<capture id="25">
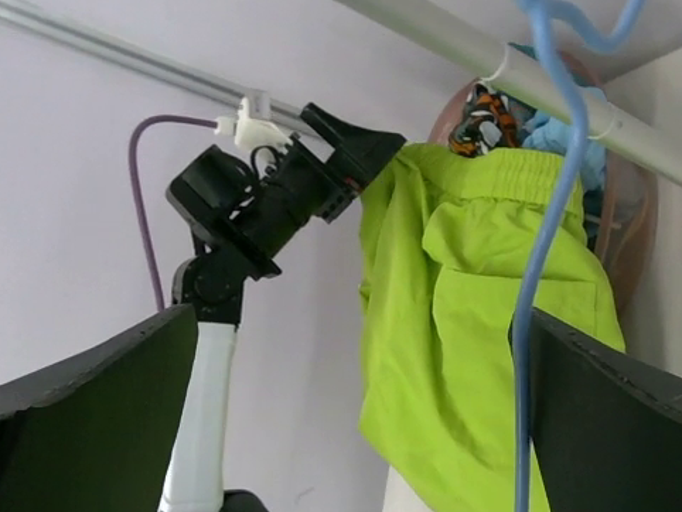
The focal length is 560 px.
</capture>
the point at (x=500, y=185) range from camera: 20 inches
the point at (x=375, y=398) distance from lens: 23 inches
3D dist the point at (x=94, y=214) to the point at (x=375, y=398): 20 inches
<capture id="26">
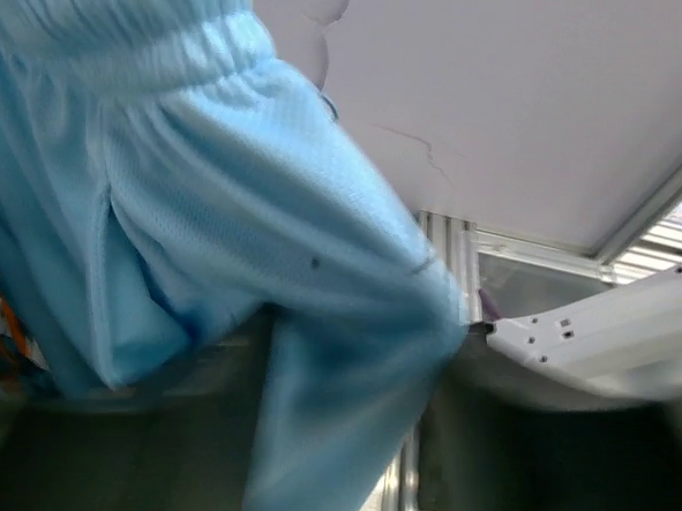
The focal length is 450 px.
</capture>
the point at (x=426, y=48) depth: 19 inches
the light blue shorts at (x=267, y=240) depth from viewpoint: 5 inches
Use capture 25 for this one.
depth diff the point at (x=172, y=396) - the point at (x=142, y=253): -28 inches
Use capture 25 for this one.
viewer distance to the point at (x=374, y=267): 26 inches
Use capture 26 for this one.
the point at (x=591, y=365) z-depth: 12 inches
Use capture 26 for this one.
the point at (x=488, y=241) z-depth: 26 inches
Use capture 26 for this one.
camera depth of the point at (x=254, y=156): 4 inches
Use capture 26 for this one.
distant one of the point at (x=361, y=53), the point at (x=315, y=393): the point at (x=361, y=53)
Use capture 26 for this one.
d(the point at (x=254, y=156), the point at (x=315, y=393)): 3 inches
